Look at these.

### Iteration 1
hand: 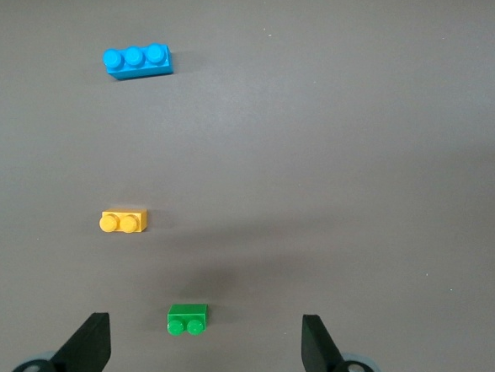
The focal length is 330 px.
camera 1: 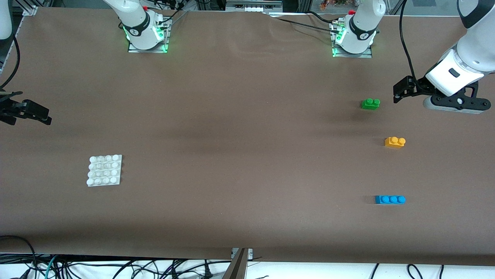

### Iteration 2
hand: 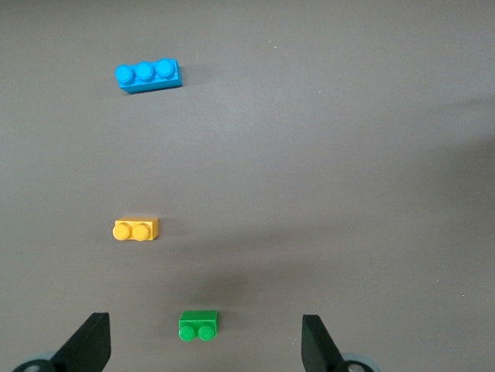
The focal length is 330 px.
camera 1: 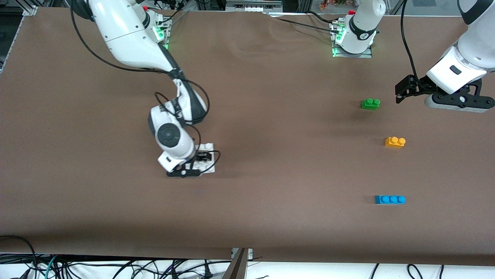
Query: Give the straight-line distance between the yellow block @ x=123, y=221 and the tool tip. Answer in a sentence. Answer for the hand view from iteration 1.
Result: Distance from the claw tips to the yellow block @ x=123, y=221 is estimated at 37.4 cm.
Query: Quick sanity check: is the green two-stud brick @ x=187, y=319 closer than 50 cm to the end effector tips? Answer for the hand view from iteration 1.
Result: yes
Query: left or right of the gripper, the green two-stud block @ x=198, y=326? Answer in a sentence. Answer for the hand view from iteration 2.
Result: With the gripper as reference, the green two-stud block @ x=198, y=326 sits to the left.
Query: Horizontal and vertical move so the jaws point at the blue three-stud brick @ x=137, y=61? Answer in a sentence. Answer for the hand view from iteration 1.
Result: The in-plane displacement between the gripper axis and the blue three-stud brick @ x=137, y=61 amounts to 12.3 cm left and 23.5 cm up.
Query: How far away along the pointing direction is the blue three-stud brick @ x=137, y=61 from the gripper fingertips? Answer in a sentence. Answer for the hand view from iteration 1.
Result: The fingertips would come level with the blue three-stud brick @ x=137, y=61 after a forward move of 33.3 cm.
